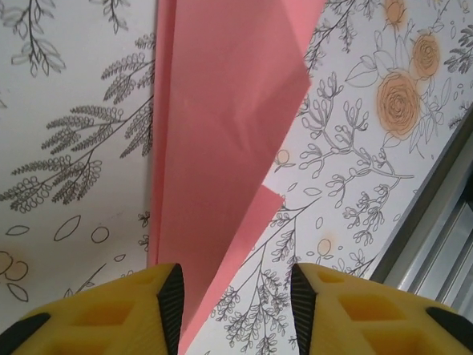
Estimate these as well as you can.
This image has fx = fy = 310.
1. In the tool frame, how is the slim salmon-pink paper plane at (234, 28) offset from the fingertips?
Left by 0.001 m, up by 0.066 m, forward by 0.073 m.
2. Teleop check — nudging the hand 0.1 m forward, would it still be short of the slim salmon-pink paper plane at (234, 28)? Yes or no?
No.
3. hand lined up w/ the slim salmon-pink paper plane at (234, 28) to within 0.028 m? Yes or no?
No.
